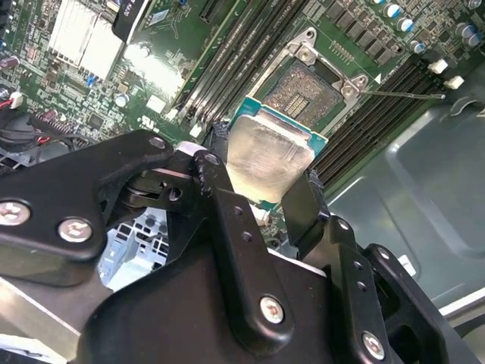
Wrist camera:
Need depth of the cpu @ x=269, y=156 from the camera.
144 mm.
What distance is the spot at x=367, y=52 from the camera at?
223 mm.
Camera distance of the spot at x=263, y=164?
147 mm.
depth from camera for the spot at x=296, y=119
254 mm.
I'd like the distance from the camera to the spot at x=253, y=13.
209 mm.
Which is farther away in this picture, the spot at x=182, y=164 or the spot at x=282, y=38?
The spot at x=282, y=38.
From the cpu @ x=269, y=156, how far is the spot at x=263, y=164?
6 mm.
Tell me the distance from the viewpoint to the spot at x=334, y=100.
243 mm.
